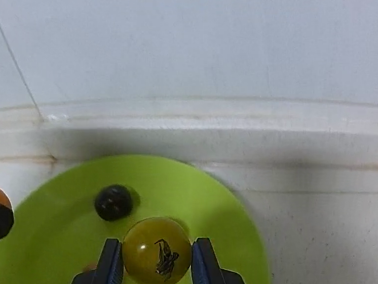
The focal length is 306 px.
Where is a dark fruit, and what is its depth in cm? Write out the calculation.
Pixel: (113, 202)
Edges: (110, 185), (121, 219)
Size in the image = sqrt((121 - 110)^2 + (219 - 185)^2) = 36 px
Actual size ≈ 2.7 cm
Distance = focal length * actual size / size in the image = 306 * 2.7 / 36 = 23.0 cm
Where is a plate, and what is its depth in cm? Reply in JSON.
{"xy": [35, 270], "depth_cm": 22.1}
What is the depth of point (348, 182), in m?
0.23
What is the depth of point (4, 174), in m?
0.31
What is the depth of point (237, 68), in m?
0.21
